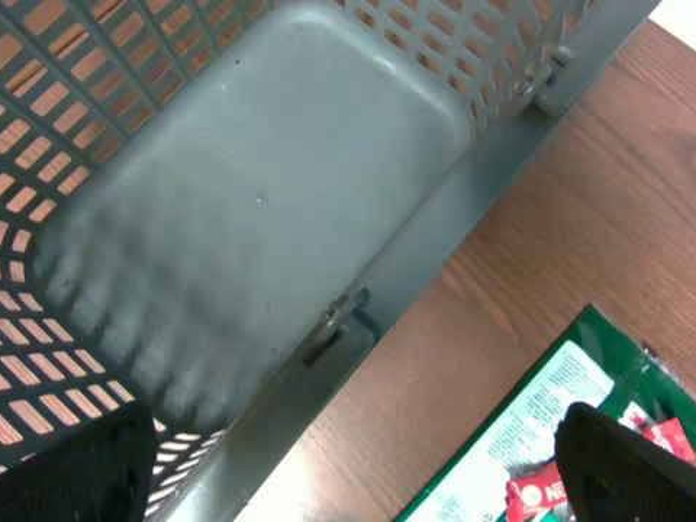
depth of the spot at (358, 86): 45 cm
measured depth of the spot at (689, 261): 42 cm
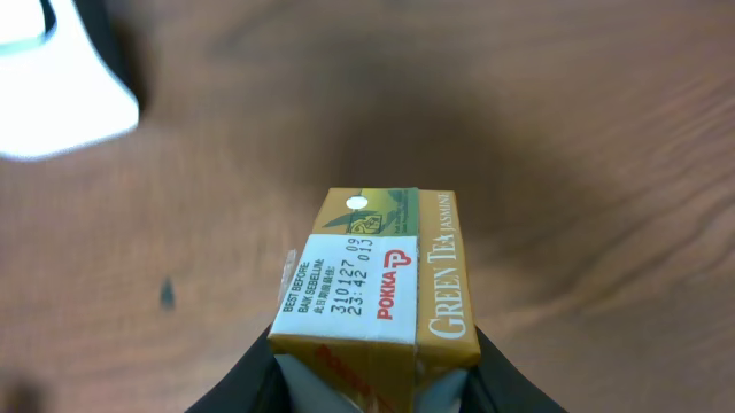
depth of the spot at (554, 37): 28 cm
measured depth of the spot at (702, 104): 28 cm
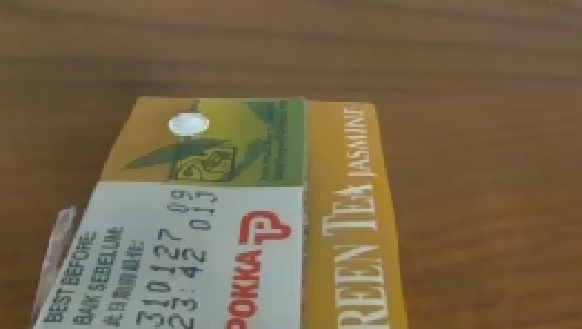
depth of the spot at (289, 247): 8 cm
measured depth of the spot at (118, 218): 8 cm
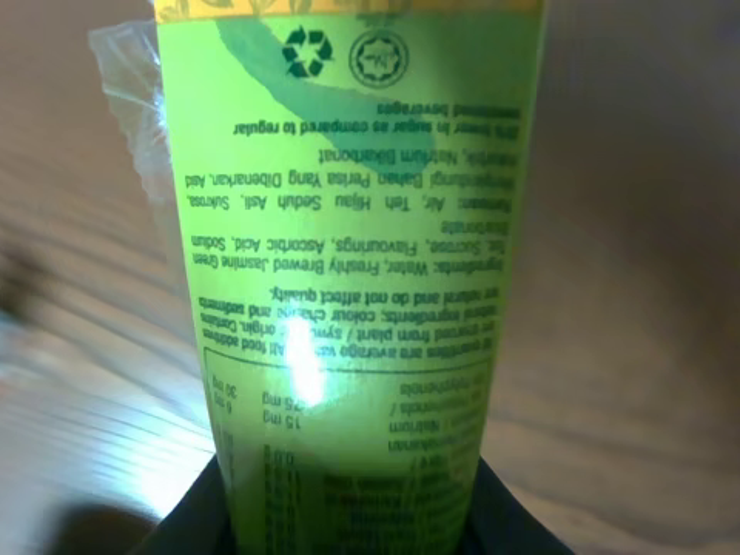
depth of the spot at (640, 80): 25 cm
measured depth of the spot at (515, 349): 24 cm
